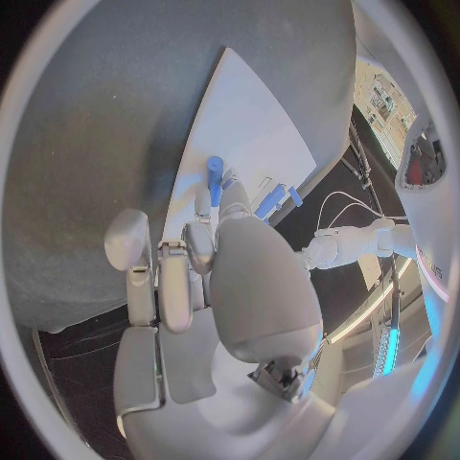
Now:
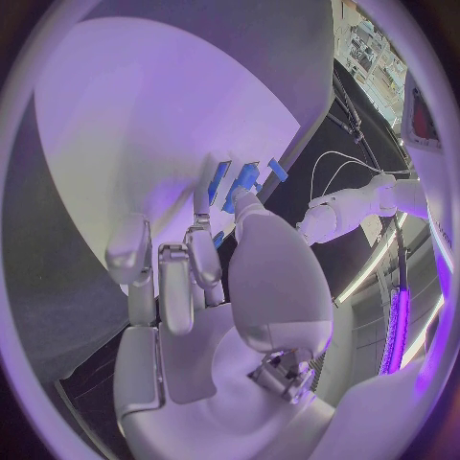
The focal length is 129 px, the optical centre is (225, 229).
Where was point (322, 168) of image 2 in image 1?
[330, 205]
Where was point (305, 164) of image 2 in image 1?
[315, 198]
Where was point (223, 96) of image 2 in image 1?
[280, 137]
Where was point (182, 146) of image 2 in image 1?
[253, 158]
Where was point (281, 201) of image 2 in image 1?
[289, 229]
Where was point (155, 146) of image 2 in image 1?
[244, 152]
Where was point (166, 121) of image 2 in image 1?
[254, 141]
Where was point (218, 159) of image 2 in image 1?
[267, 174]
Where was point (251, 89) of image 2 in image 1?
[294, 136]
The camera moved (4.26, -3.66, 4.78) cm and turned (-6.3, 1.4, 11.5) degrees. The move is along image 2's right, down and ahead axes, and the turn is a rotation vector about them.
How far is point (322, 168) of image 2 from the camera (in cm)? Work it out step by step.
Same point in image 1: (330, 205)
Lens distortion: too large to triangulate
Estimated depth ≈ 55.6 cm
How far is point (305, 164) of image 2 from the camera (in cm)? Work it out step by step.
Same point in image 1: (315, 198)
Lens distortion: too large to triangulate
Estimated depth ≈ 61.0 cm
